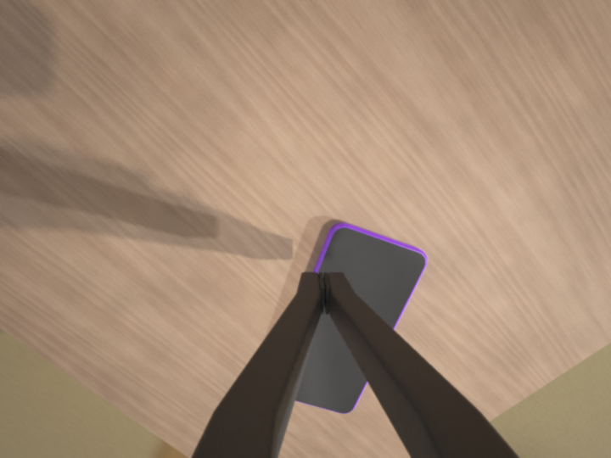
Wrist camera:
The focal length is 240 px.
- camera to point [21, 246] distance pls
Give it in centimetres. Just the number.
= 16.3
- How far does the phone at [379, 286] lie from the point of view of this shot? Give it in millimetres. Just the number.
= 164
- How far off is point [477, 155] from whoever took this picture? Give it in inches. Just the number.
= 6.0
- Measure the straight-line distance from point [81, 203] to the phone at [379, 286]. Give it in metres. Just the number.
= 0.204
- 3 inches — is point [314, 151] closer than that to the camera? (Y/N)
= N
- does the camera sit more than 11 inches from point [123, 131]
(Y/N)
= N
